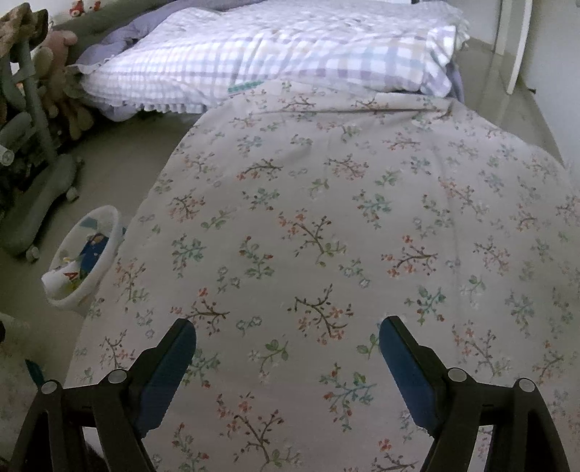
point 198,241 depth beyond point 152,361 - 176 millimetres.
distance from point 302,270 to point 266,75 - 385 millimetres.
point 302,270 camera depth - 220 millimetres.
